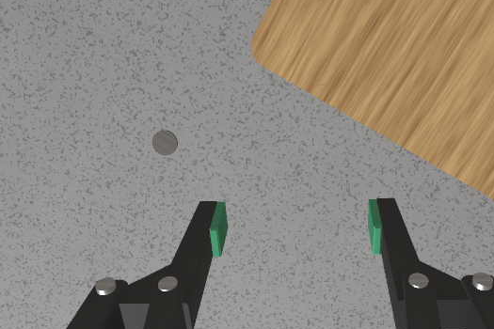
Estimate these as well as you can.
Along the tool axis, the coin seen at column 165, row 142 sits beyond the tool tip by twenty-one centimetres.
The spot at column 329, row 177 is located twenty-two centimetres from the end effector's fingertips.
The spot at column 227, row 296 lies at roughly forty-one centimetres from the camera.
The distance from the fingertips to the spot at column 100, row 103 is twenty-eight centimetres.
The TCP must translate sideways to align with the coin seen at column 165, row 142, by eleven centimetres left.
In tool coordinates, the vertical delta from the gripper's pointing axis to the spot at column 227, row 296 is twenty centimetres down.
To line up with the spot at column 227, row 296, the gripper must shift left.
